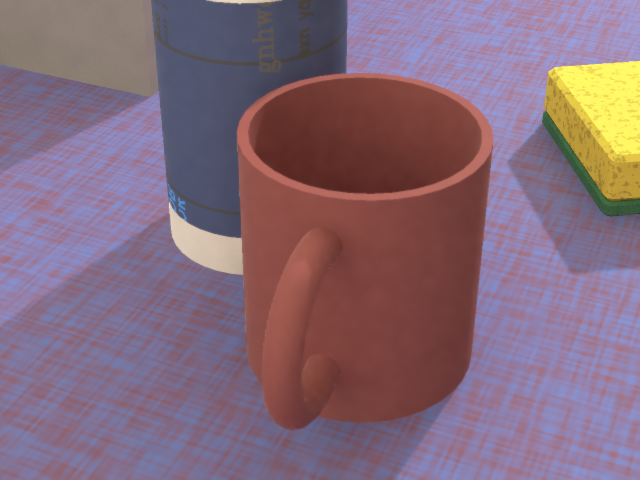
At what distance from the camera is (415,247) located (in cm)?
29.4

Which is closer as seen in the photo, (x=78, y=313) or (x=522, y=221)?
(x=78, y=313)

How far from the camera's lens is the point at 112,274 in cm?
38.4

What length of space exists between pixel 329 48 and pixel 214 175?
0.054m

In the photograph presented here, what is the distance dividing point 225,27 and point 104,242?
0.103 meters

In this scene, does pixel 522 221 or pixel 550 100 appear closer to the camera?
pixel 522 221

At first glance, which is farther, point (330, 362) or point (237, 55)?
point (237, 55)

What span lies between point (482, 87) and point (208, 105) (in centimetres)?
18.1

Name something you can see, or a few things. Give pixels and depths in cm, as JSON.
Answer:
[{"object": "mug", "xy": [370, 244], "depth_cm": 29.1}]

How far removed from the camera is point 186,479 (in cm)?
30.8

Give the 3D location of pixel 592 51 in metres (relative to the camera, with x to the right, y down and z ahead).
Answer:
(0.125, -0.086, 0.525)

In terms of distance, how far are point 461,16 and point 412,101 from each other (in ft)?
0.760

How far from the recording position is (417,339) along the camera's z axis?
0.313 metres

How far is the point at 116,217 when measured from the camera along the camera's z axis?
1.351ft

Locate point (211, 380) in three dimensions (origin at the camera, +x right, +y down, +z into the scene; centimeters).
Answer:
(-3.2, 4.2, 34.1)

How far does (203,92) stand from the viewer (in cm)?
34.8

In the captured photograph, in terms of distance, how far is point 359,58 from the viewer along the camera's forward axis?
518 mm

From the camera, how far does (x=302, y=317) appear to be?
0.272 meters
